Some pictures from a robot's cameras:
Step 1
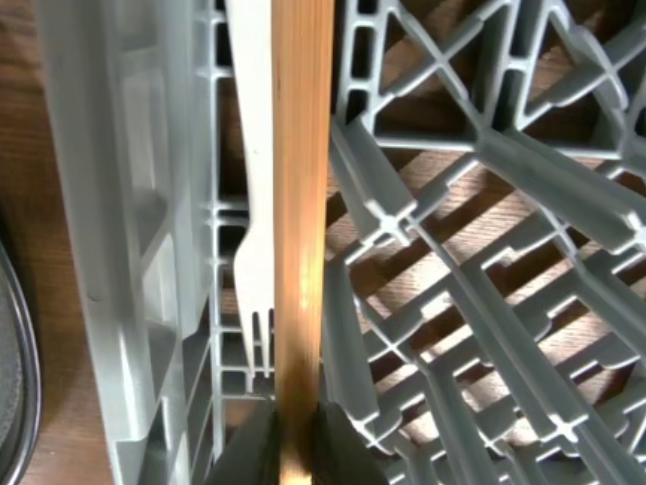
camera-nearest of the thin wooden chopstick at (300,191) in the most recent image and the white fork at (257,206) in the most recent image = The thin wooden chopstick
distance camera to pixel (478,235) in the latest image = 20.1 cm
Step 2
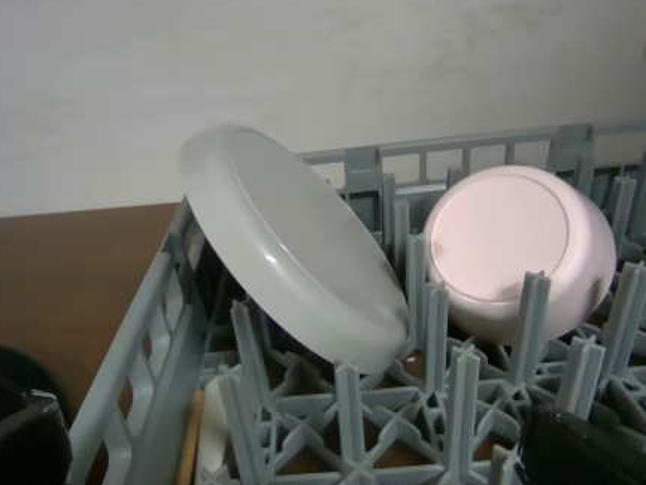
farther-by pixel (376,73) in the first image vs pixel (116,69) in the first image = 7.7 cm
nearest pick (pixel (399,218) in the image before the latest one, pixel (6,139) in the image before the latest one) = Pixel (399,218) in the image before the latest one
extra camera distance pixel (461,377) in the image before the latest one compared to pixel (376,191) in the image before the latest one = 13.0 cm
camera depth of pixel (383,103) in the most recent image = 58.0 cm
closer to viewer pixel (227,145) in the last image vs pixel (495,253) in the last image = Pixel (227,145) in the last image
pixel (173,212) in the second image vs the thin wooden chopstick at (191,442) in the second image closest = The thin wooden chopstick at (191,442) in the second image
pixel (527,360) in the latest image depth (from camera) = 28.7 cm
